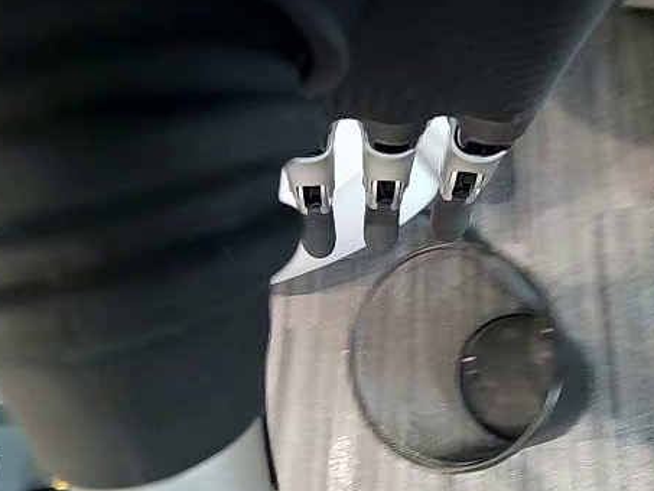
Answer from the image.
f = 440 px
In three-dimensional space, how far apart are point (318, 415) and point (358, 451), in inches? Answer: 4.2 in
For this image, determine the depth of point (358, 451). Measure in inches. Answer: 27.9 in
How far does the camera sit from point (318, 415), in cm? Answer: 78.5 cm
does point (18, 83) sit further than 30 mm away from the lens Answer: Yes
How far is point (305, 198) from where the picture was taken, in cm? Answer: 14.6 cm
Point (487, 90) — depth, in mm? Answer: 77 mm
